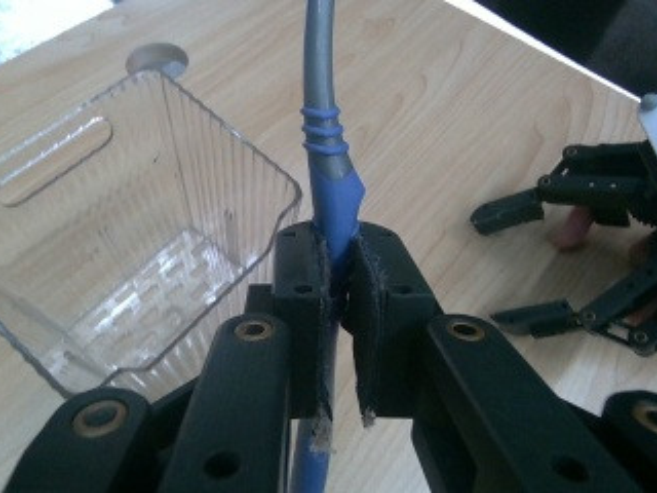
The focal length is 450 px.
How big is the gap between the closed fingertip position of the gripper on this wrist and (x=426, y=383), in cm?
4.3

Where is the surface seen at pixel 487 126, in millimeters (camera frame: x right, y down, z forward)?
(121, -92, 352)

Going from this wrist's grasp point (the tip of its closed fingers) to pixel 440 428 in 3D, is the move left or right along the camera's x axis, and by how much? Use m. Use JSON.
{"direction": "right", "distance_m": 0.017}

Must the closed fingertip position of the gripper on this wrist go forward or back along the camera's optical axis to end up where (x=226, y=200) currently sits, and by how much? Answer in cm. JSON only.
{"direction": "forward", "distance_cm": 10.7}

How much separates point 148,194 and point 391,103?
20.6 cm

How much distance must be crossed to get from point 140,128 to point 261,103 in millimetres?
154

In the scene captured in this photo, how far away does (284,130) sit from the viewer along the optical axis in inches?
12.78

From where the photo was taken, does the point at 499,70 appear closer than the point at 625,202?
No

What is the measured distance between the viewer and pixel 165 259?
0.262 metres

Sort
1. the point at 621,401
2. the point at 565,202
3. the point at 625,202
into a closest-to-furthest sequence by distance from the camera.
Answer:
the point at 621,401
the point at 625,202
the point at 565,202

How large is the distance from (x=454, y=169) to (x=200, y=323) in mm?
228

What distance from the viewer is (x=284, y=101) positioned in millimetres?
338

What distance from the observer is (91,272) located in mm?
227

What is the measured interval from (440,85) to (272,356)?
350 mm

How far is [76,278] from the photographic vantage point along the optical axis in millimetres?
221

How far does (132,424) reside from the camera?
0.055 m

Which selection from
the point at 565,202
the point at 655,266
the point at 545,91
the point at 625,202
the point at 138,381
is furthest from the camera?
the point at 545,91

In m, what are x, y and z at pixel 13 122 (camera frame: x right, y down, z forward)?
(-0.226, -0.089, 0.297)

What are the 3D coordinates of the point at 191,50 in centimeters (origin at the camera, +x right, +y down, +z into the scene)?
(-11.3, -16.2, 35.6)

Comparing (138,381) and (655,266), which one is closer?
(138,381)

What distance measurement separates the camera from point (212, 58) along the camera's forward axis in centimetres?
35.3

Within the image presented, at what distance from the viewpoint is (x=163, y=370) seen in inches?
6.41

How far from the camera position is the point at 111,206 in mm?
209

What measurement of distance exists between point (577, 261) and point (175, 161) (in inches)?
10.10

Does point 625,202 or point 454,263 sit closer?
point 625,202

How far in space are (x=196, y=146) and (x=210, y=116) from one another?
0.029 metres

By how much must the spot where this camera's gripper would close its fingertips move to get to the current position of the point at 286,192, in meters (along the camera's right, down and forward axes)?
(-0.018, -0.028, 0.065)
